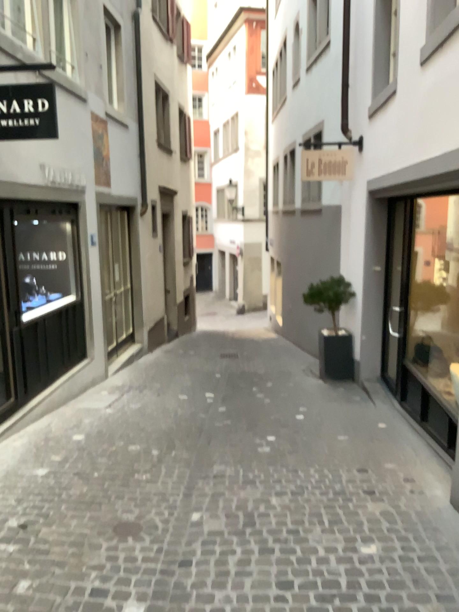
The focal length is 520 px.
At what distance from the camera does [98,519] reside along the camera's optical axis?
323cm

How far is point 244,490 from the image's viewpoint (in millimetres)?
3676

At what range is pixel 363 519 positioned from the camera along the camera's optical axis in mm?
3188

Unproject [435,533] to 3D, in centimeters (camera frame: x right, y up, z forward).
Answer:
(119, -133, 299)

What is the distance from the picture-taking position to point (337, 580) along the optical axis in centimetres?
256

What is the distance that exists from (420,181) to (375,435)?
2.29 m

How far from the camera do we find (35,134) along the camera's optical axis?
3771mm

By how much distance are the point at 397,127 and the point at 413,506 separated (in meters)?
2.98

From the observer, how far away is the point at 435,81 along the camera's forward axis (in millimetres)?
3674

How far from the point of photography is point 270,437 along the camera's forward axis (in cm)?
482

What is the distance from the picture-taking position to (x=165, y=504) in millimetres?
3451

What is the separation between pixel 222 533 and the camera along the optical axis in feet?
10.0

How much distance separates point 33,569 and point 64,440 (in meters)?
2.08

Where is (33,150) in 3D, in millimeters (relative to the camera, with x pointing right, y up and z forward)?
(-1483, 1156, 3881)

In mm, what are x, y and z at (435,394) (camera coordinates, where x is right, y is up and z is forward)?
(1789, -789, 4508)

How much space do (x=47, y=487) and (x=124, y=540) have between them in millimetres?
958
